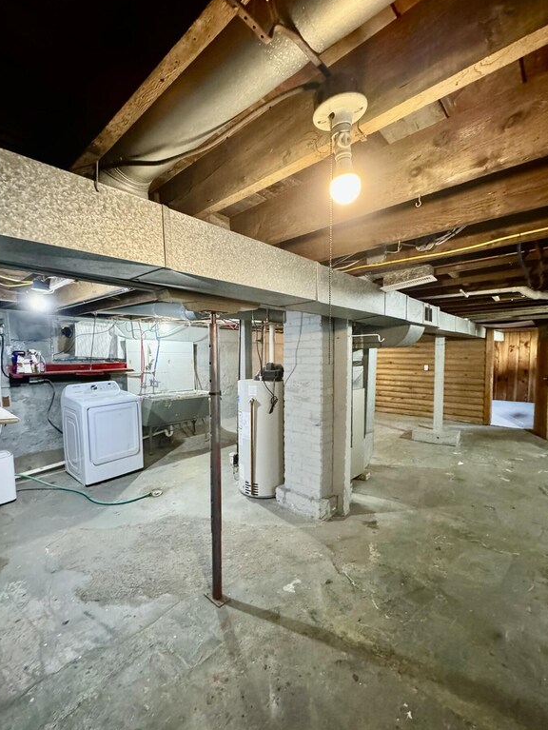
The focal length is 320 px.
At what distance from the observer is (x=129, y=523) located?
2.87 m

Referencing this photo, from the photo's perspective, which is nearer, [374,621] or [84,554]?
[374,621]

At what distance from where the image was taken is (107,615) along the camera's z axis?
182 cm

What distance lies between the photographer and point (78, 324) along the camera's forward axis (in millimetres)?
4758

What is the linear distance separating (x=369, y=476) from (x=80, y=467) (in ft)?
11.8

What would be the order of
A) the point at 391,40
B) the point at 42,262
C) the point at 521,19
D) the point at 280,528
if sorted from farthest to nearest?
1. the point at 280,528
2. the point at 42,262
3. the point at 391,40
4. the point at 521,19

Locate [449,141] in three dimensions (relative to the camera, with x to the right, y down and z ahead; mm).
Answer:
(656, -834, 1240)

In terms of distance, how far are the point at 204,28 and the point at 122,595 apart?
8.82ft

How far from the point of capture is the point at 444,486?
3780mm

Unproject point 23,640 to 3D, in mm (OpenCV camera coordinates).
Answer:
(-1390, 1528, 1659)

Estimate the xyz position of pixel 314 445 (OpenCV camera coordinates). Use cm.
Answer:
(38, 78, 300)

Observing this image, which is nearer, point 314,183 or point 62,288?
point 314,183

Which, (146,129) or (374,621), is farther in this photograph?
(374,621)

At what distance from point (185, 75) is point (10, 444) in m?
5.03

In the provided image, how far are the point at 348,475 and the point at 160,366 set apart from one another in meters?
4.30

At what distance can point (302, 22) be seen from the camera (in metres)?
0.64

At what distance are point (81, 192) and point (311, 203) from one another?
40.4 inches

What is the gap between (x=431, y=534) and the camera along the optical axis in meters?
2.75

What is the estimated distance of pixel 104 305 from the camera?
3550 mm

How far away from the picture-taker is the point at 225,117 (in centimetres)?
80

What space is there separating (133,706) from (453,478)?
3.99 metres

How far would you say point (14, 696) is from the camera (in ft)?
4.50

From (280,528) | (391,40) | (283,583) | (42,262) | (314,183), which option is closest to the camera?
(391,40)
